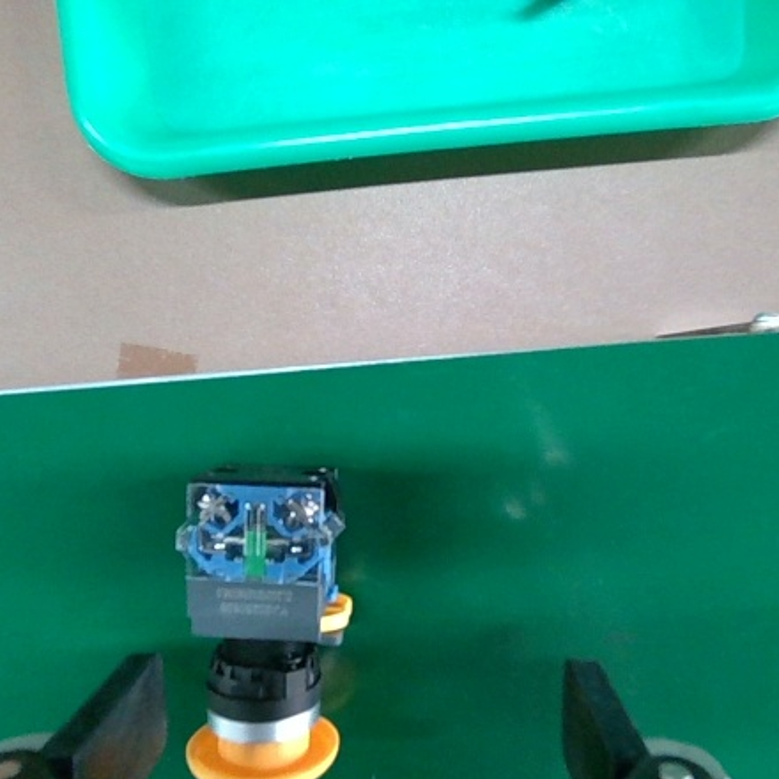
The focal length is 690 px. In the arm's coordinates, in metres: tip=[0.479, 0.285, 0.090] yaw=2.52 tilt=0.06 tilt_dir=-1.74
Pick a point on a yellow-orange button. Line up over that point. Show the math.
Yellow-orange button: at (264, 645)
Where the gripper would land: (377, 639)
Offset right in the image ≈ -0.024 m
Offset up in the image ≈ 0.009 m
Image right, in the arm's axes = (cos(yaw), sin(yaw)) = (cos(2.52), sin(2.52)) = (-0.813, 0.582)
Image up, in the arm's axes = (-sin(yaw), cos(yaw)) = (-0.582, -0.813)
Move = offset right * image right + offset up * image up = -0.024 * (-0.813, 0.582) + 0.009 * (-0.582, -0.813) = (0.014, -0.021) m
New position = tip + move = (0.479, 0.285) + (0.014, -0.021) = (0.493, 0.264) m
Distance to move = sqrt(0.014^2 + (-0.021)^2) = 0.025 m
Already lined up (within 0.02 m)? 0.025 >= 0.02, so no
